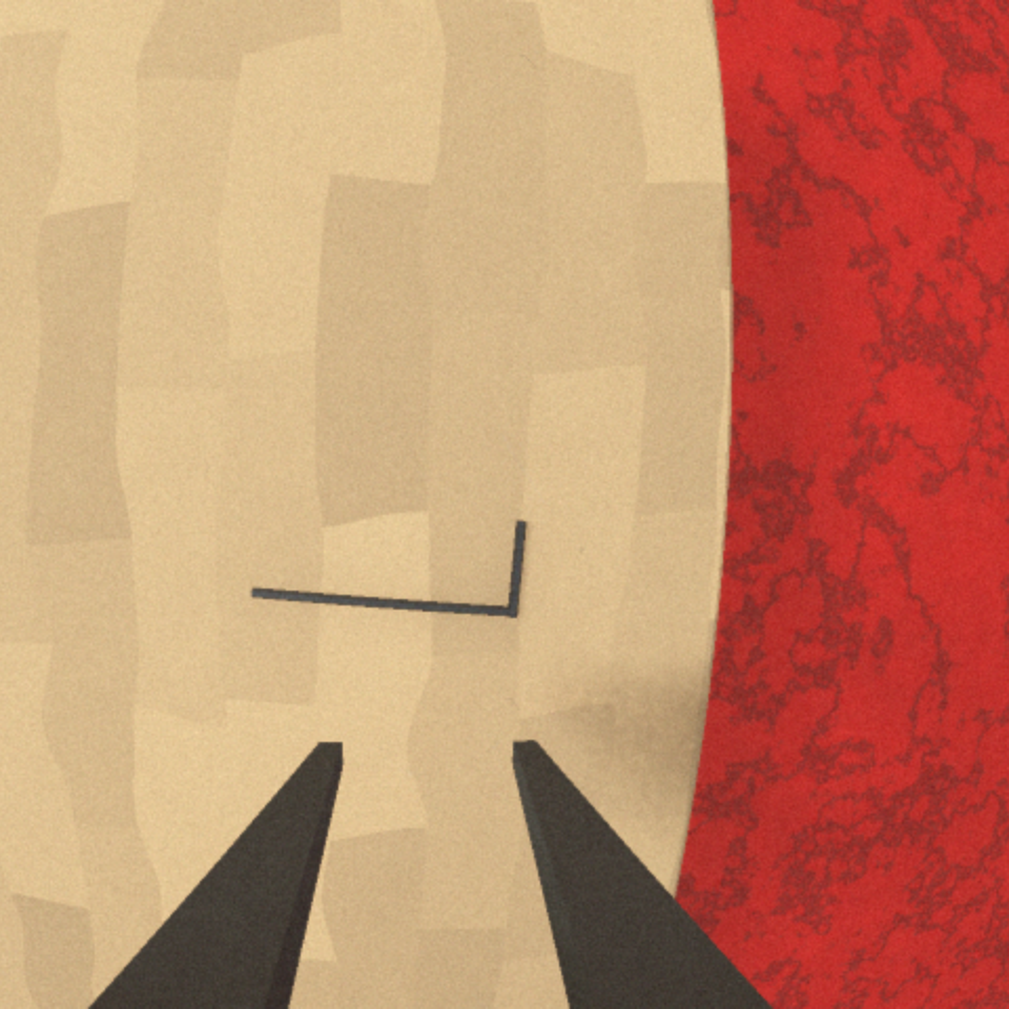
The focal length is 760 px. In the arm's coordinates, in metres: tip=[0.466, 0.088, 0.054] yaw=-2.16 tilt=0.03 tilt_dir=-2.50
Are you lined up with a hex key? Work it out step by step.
Hex key: at (413, 604)
Spot straight below the gripper: (418, 616)
Offset right in the image ≈ -0.002 m
Offset up in the image ≈ 0.005 m
Image right, in the arm's axes = (cos(yaw), sin(yaw)) = (cos(-2.16), sin(-2.16)) = (-0.556, -0.831)
Image up, in the arm's axes = (-sin(yaw), cos(yaw)) = (0.831, -0.556)
Move = offset right × image right + offset up × image up = -0.002 × (-0.556, -0.831) + 0.005 × (0.831, -0.556) = (0.005, -0.001) m
Goal = tip + move = (0.466, 0.088) + (0.005, -0.001) = (0.471, 0.087) m
Length of the move = √(0.005² + (-0.001)²) = 0.005 m
Lined up (within 0.02 m)? 0.005 < 0.02, so yes
